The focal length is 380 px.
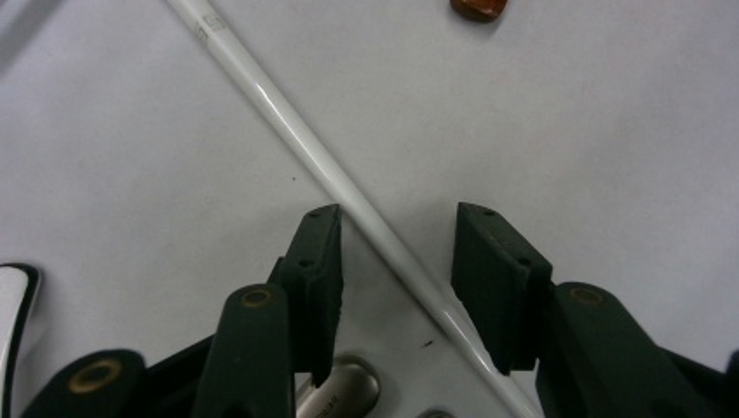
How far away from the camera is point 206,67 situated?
0.108m

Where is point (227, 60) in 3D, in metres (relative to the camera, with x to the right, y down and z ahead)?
(-0.041, -0.043, 0.108)

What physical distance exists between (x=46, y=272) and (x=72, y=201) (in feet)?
0.071

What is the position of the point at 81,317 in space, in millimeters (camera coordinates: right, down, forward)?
(-82, 31, 107)

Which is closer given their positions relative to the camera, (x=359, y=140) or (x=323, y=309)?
(x=323, y=309)

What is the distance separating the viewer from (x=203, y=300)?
0.108 m

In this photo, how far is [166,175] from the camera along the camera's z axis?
10.7 cm

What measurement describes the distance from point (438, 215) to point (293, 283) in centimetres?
5.6

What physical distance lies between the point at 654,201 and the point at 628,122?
0.025m

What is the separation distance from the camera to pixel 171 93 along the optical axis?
0.107 m

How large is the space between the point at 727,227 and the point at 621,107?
0.157 feet

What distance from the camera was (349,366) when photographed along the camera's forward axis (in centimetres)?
10.5

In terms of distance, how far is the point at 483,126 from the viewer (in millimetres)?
110

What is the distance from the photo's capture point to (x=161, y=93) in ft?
0.352

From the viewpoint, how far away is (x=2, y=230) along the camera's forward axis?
0.106 m

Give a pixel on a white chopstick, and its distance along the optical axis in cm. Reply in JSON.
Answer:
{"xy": [286, 112], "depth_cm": 10.8}

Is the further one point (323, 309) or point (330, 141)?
point (330, 141)
